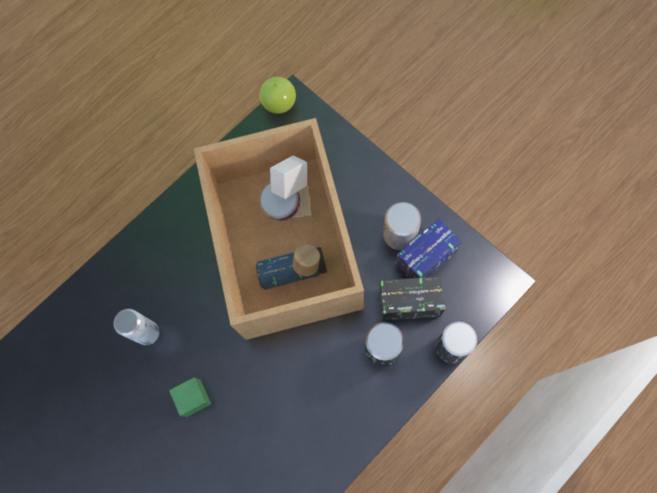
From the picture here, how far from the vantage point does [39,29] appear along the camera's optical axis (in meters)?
2.444

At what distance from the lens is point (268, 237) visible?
1.441 metres

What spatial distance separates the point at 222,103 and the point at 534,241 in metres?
1.183

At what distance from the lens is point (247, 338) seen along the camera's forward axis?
1366mm

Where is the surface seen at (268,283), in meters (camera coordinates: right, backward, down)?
(-0.127, -1.357, 0.077)

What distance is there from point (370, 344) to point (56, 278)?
133.7 centimetres

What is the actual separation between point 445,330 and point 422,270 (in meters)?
0.144

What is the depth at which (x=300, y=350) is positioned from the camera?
1366 millimetres

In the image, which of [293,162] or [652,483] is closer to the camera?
[293,162]

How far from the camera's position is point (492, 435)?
1.885 meters

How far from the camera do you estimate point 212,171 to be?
1.418 m

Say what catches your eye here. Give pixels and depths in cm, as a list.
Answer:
- block (304, 208): 141.2 cm
- can (136, 327): 126.2 cm
- cylinder (306, 260): 130.5 cm

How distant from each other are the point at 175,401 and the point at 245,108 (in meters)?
1.292

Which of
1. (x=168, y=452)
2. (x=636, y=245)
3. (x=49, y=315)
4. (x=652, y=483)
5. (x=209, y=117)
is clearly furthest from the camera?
(x=209, y=117)

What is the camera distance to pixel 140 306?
141.1 centimetres

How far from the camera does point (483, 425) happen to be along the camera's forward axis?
194.5 cm

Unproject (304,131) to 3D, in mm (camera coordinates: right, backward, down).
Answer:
(-51, -1354, -241)

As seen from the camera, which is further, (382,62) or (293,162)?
(382,62)
